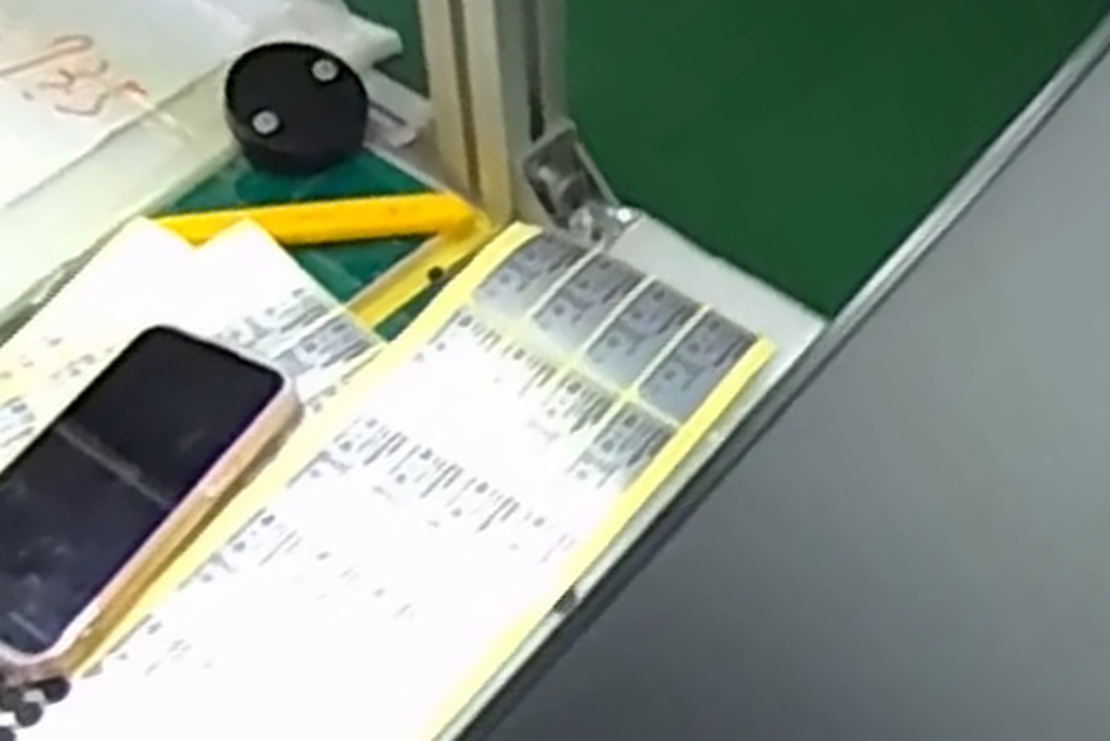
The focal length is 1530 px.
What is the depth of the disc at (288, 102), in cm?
66.3
